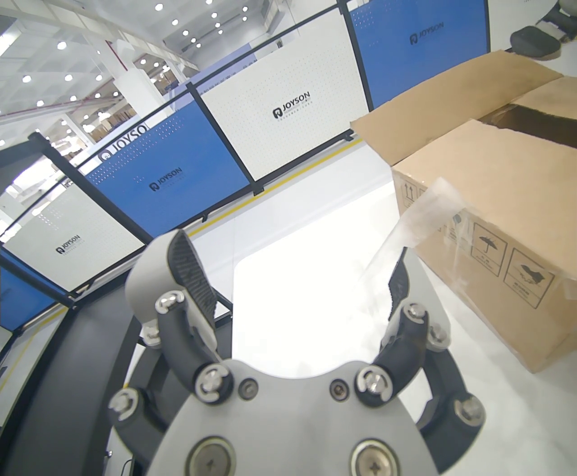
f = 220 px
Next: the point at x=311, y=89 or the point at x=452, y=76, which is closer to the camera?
The point at x=452, y=76

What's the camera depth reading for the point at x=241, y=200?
2.46 meters

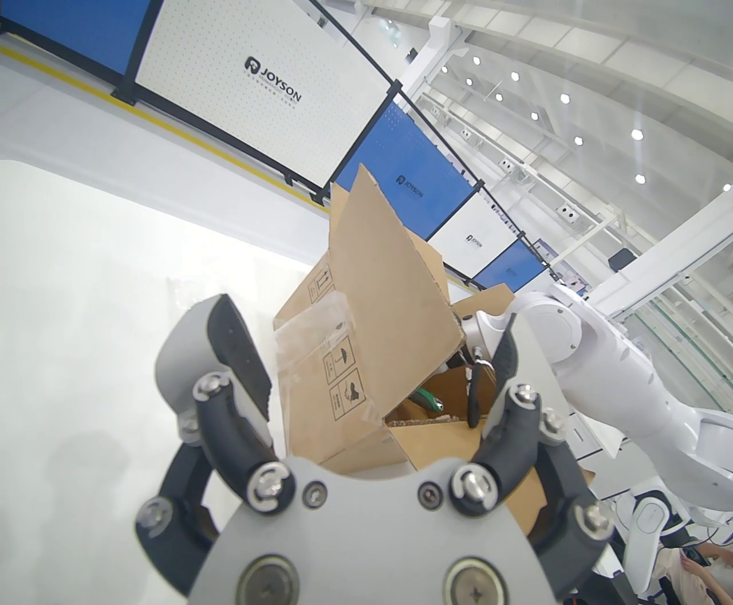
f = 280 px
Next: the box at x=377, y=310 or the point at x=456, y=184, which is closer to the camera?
The box at x=377, y=310

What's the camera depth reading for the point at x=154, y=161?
1.40 meters

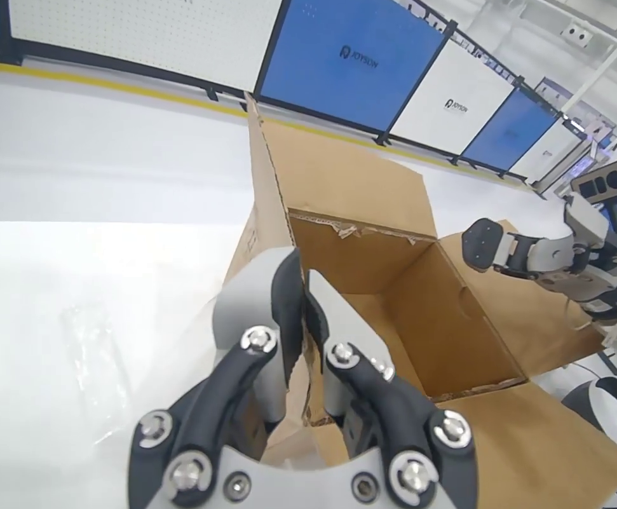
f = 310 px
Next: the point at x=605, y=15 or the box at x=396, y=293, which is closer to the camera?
The box at x=396, y=293

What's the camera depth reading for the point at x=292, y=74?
2.29 meters

